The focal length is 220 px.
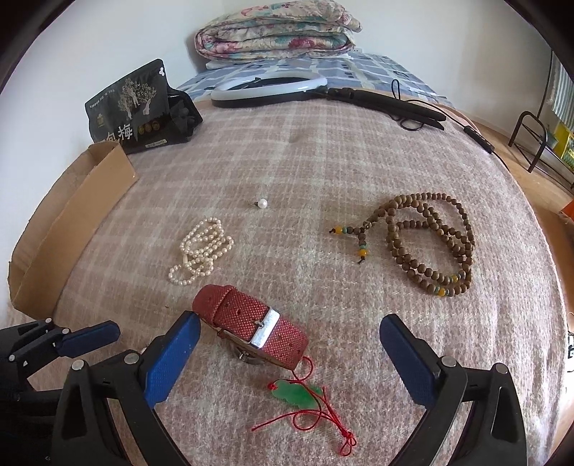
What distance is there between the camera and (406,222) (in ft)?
0.54

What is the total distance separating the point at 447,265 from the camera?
0.472 feet

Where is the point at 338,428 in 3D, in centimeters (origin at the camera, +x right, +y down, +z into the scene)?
(2.9, 10.5, 9.6)

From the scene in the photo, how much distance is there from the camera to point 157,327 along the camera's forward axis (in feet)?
0.45

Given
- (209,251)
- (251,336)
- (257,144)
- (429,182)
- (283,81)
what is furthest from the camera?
(283,81)

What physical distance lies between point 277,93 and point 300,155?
18.5 centimetres

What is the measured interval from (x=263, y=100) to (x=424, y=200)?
30.9 centimetres

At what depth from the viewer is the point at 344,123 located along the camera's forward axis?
10.62 inches

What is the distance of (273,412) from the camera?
0.11 meters

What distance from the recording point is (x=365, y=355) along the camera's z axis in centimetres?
12.0

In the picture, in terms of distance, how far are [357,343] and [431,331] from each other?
0.181ft

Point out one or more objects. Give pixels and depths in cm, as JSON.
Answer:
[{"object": "red watch", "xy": [251, 324], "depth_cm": 8.7}, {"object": "blanket", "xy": [323, 151], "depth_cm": 23.2}]

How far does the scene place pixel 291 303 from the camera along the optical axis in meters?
0.14

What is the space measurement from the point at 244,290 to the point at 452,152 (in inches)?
12.73

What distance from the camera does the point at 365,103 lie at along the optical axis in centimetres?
30.2

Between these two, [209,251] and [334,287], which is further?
[209,251]

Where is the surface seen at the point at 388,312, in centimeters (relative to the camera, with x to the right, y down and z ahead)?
(6.6, 4.2, 13.2)

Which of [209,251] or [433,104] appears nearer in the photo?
[209,251]
